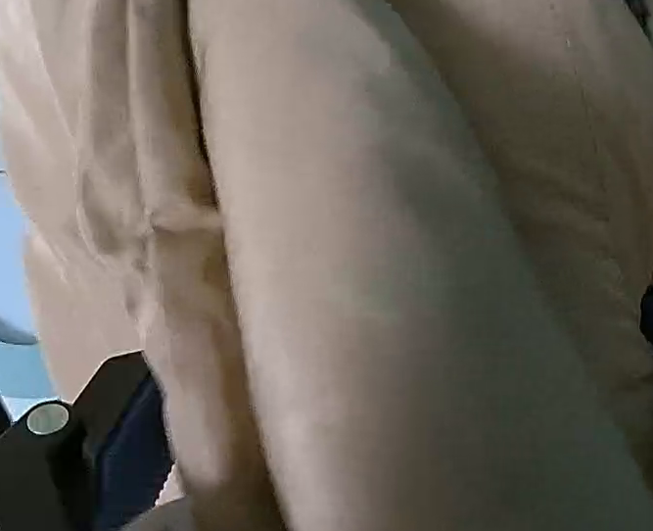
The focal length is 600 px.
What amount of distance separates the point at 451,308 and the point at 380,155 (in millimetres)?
22

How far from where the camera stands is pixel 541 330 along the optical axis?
76 mm

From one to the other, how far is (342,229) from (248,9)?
1.56 inches

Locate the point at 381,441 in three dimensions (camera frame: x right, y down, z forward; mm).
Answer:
(6, 22, 74)

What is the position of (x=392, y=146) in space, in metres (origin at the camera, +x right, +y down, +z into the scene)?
(0.009, -0.016, 0.079)

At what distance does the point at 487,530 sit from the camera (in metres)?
0.07

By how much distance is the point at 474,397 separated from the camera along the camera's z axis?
0.237ft

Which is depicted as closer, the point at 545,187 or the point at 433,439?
the point at 433,439

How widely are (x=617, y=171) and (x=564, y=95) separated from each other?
0.051 ft

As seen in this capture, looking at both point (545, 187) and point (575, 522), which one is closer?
point (575, 522)

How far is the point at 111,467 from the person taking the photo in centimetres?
8.4

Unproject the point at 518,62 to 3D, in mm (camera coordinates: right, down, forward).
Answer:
(31, -33, 94)

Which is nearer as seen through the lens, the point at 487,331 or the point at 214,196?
the point at 487,331

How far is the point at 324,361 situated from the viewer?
78 mm

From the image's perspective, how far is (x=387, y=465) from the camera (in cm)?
7.3

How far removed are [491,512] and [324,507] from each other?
0.069 feet

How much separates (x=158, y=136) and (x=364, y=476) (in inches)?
2.45

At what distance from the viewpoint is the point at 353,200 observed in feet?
0.26

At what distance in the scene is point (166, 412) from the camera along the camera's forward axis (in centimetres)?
9.4

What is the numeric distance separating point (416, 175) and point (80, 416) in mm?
63

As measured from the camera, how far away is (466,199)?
3.11 inches
